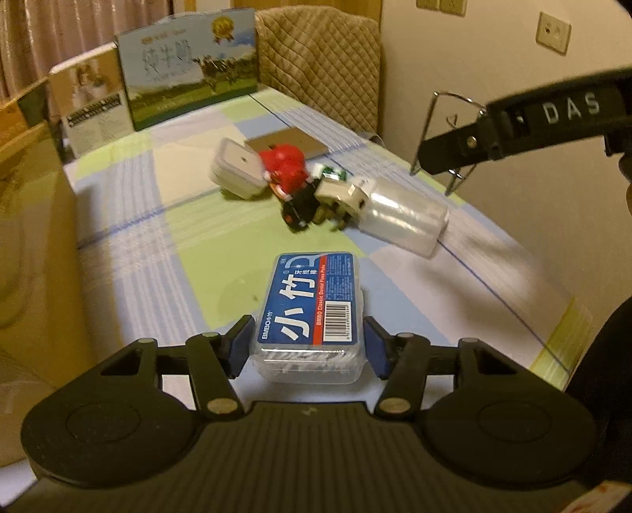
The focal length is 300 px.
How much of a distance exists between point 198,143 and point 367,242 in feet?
1.01

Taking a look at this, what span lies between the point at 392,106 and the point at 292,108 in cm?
55.0

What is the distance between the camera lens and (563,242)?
1.880ft

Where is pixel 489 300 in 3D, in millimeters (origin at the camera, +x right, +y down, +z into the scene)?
(160, 45, 224)

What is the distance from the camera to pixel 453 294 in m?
0.23

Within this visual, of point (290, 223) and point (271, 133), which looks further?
point (271, 133)

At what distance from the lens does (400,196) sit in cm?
26.4

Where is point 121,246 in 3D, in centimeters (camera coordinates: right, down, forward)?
(-19.9, -0.4, 26.7)

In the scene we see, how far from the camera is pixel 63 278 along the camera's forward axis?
0.18 metres

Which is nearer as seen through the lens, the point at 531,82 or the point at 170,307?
the point at 170,307

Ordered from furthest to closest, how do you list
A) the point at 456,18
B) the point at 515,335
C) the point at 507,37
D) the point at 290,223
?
the point at 456,18 → the point at 507,37 → the point at 290,223 → the point at 515,335

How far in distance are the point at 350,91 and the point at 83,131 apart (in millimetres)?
712

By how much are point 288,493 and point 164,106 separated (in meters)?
0.59

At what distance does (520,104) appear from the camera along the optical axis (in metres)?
0.07

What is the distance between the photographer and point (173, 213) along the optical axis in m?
0.30

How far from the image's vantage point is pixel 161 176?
352 millimetres

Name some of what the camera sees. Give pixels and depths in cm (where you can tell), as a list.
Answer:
- clear plastic floss-pick box [312,304]
- checked tablecloth [158,221]: 29.4 cm
- clear plastic cup [403,221]

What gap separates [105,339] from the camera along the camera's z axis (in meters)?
0.19
